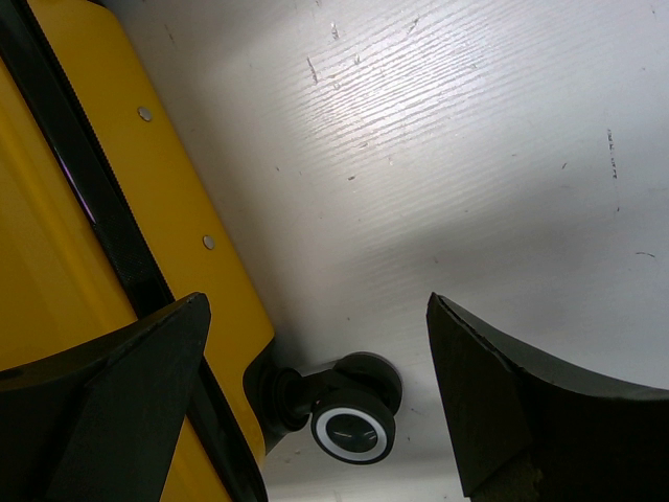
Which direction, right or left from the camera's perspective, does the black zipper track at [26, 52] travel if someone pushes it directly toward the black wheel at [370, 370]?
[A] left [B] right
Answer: B
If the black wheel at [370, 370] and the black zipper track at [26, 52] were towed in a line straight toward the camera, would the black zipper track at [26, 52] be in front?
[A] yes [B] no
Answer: A
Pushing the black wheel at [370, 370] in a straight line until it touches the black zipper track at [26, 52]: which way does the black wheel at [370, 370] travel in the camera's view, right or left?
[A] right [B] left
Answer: B
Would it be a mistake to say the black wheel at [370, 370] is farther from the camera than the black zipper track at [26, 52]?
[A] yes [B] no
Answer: B
